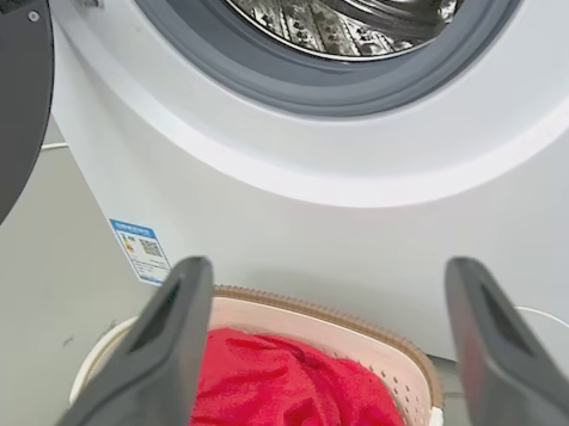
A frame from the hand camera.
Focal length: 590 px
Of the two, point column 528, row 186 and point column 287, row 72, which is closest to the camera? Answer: Between point column 528, row 186 and point column 287, row 72, the lens is nearest to point column 528, row 186.
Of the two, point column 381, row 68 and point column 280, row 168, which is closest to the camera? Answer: Between point column 381, row 68 and point column 280, row 168, the lens is nearest to point column 381, row 68.
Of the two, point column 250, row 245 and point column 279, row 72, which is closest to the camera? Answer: Between point column 250, row 245 and point column 279, row 72, the lens is nearest to point column 279, row 72.
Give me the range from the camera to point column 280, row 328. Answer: The depth of point column 280, row 328 is 57.7 cm.
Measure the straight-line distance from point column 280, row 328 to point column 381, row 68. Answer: The Euclidean distance from point column 280, row 328 to point column 381, row 68 measures 26.8 cm.
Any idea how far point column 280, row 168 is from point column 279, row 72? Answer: The distance of point column 280, row 168 from point column 279, row 72 is about 9.0 cm.
